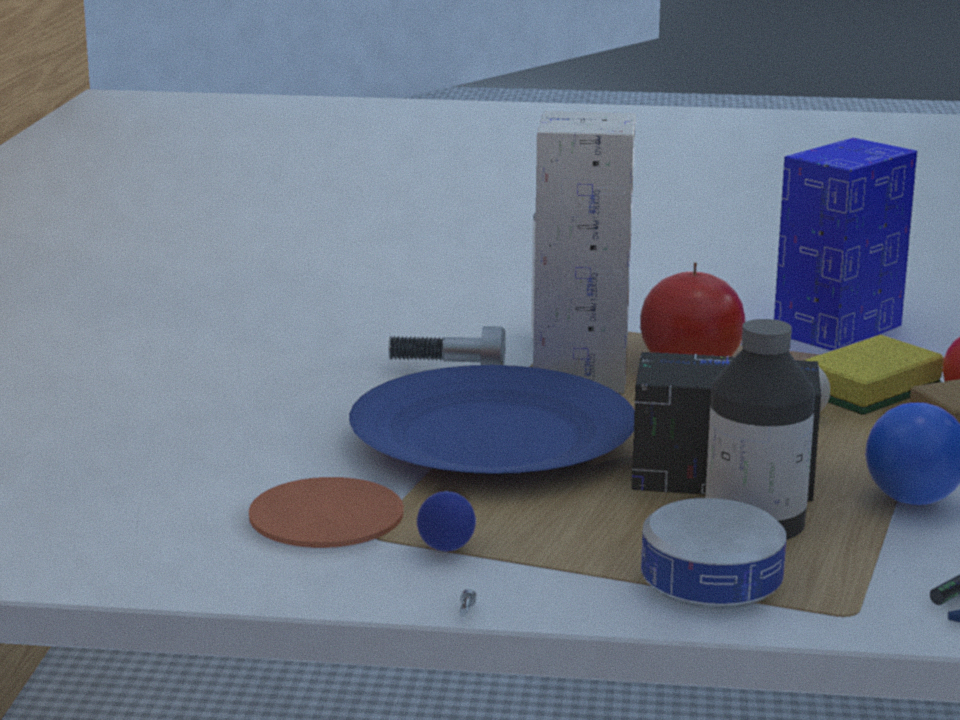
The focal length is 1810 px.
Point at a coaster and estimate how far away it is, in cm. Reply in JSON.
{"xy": [326, 512], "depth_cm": 116.2}
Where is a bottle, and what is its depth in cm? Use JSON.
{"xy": [762, 427], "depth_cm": 110.6}
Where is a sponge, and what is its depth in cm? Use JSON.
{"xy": [877, 372], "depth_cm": 134.3}
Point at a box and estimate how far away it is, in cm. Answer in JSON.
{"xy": [844, 241], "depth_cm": 143.3}
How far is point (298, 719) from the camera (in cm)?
221.2
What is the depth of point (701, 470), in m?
1.194
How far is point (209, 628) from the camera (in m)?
1.048
